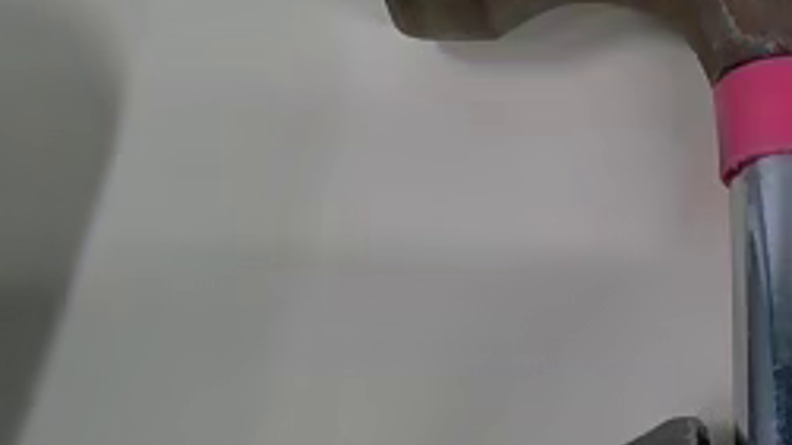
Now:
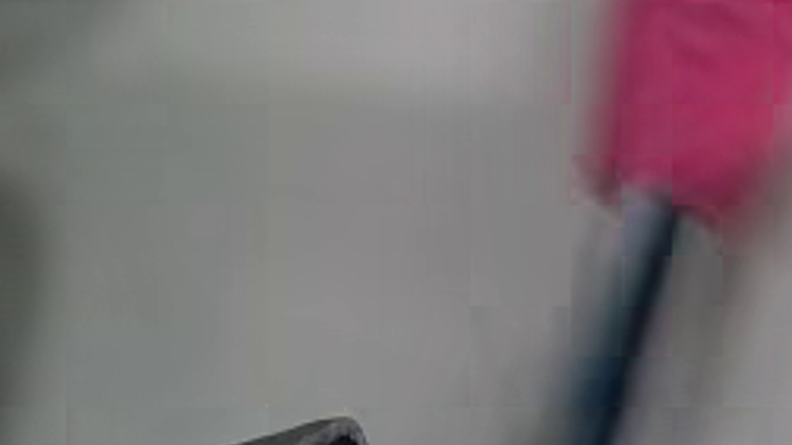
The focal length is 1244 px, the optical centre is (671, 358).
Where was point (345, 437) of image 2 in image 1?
on the gripper
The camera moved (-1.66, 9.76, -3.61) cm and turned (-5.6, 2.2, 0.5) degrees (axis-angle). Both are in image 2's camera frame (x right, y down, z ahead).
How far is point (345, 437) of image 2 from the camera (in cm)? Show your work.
In image 1: it moves with the camera, so can't triangulate
Depth ≈ 9.9 cm
